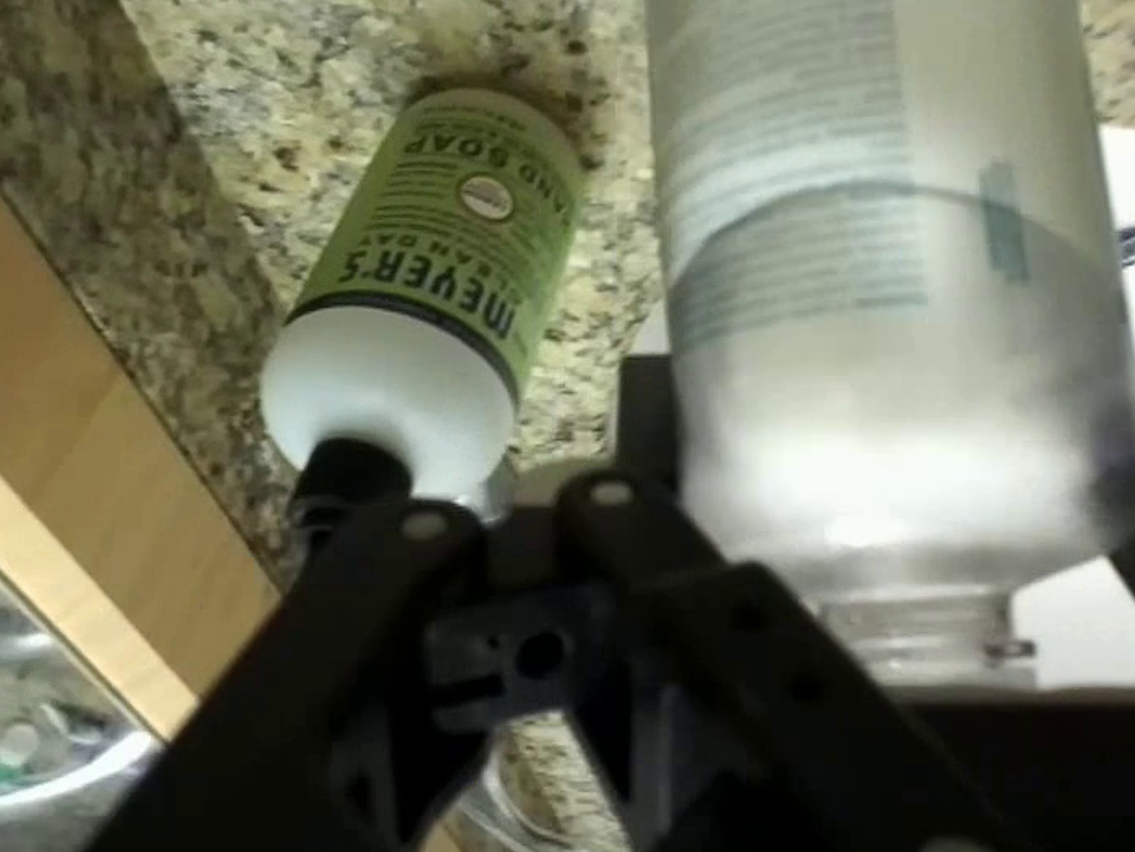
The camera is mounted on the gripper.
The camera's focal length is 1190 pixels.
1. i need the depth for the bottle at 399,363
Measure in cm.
29.0
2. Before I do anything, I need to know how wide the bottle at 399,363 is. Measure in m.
0.061
